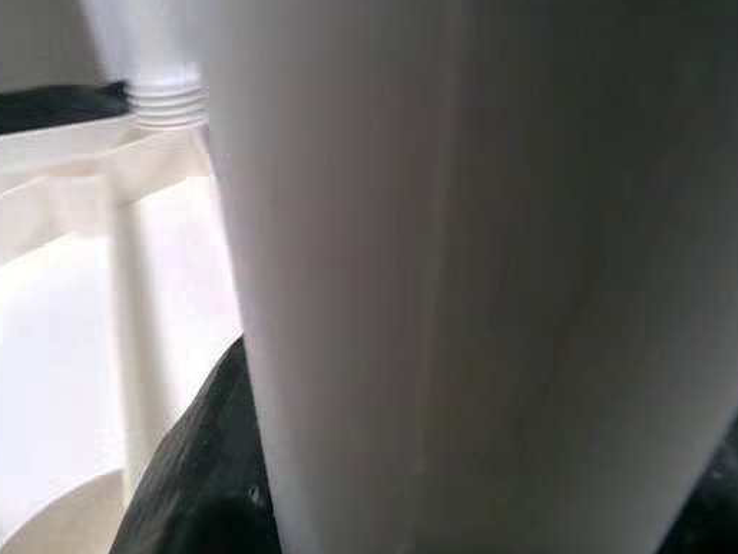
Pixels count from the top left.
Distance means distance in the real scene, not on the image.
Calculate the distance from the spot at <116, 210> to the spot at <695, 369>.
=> about 252 mm
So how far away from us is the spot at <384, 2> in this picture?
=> about 43 mm
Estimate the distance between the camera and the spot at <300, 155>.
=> about 51 mm
